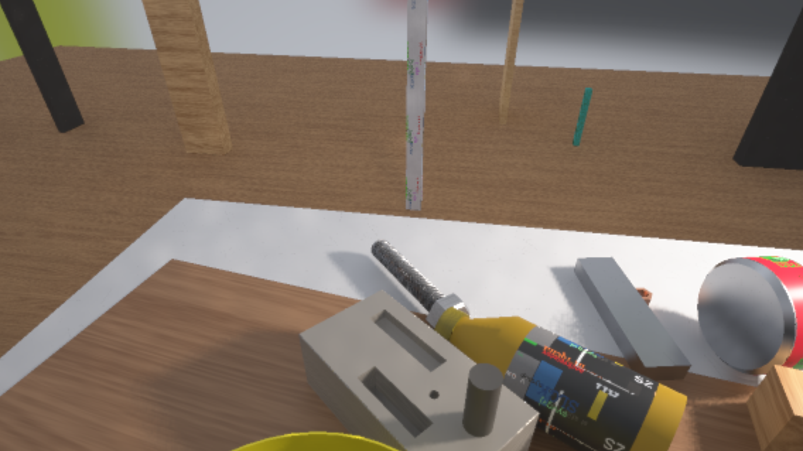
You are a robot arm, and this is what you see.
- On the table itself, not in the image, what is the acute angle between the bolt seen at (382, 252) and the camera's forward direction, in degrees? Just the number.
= 32
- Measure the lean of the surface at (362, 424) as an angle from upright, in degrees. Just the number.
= 0
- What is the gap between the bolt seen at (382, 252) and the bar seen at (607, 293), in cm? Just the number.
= 11.5
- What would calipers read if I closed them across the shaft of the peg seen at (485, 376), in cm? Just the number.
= 1.7
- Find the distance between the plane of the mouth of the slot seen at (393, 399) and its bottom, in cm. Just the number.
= 2.0
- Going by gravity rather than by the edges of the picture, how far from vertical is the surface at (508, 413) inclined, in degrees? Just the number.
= 90
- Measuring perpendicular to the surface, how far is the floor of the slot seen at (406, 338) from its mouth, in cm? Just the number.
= 0.8
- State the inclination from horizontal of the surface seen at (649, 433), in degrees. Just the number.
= 40
